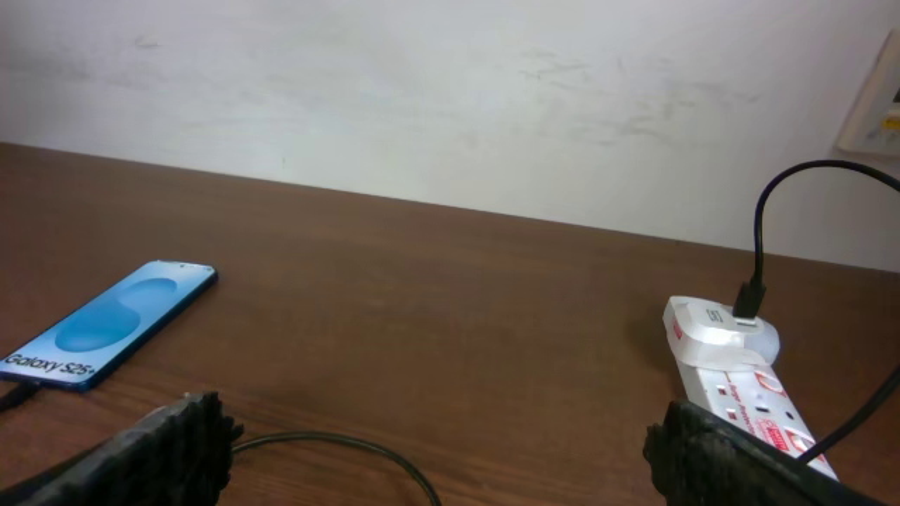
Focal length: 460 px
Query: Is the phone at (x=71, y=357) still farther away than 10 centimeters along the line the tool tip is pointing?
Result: Yes
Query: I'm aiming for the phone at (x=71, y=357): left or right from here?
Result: left
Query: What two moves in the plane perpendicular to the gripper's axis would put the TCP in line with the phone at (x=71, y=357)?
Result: Left 27.0 centimeters, then down 13.3 centimeters
